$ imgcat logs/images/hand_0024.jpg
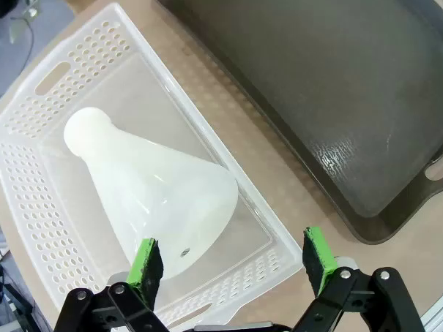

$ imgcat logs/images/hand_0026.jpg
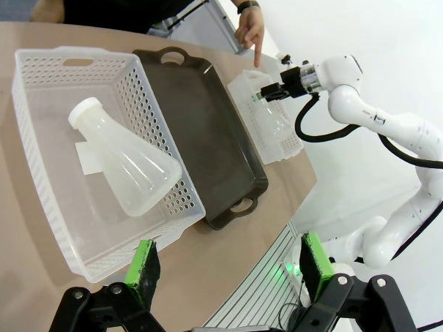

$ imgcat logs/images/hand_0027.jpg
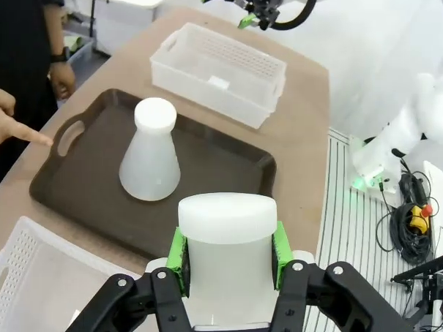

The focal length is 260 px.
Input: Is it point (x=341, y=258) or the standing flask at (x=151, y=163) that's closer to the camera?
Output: standing flask at (x=151, y=163)
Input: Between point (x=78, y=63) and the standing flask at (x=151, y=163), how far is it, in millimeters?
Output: 1942
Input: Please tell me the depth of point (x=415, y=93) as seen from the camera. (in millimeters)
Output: 593
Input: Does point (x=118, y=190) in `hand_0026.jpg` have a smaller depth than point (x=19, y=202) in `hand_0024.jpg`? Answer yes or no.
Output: no
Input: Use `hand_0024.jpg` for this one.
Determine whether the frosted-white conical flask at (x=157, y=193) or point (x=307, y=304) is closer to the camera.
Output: frosted-white conical flask at (x=157, y=193)
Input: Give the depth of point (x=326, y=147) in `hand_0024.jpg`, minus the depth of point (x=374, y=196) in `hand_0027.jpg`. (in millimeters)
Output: -550
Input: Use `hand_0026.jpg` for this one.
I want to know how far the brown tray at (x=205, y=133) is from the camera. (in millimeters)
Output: 610
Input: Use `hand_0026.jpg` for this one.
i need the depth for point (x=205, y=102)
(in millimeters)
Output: 661
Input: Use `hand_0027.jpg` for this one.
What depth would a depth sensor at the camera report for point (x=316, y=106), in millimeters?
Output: 731
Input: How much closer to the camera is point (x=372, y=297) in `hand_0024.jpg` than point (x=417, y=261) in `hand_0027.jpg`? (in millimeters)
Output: 596
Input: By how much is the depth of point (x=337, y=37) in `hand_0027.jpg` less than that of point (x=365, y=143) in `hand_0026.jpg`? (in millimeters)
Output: 247
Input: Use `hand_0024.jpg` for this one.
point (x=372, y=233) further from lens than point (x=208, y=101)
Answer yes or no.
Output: no
